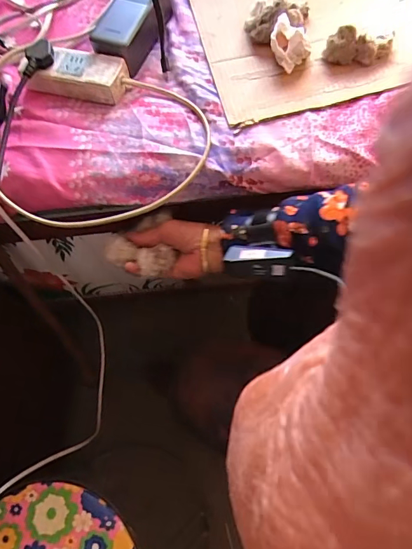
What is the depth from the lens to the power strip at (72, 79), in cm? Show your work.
Opposite edges: (34, 73), (125, 91)
True size parallel to the image plane ≈ 11.6 cm
Size in the image = sqrt((125 - 34)^2 + (91 - 73)^2) = 93 px
Focal length ≈ 410 px
Depth = focal length * true size / size in the image = 410 * 11.6 / 93 = 51.1 cm
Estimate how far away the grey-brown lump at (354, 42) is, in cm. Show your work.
Opposite edges: (326, 41), (391, 53)
True size parallel to the image plane ≈ 7.8 cm
Size in the image = sqrt((391 - 326)^2 + (53 - 41)^2) = 66 px
Depth = focal length * true size / size in the image = 410 * 7.8 / 66 = 48.5 cm
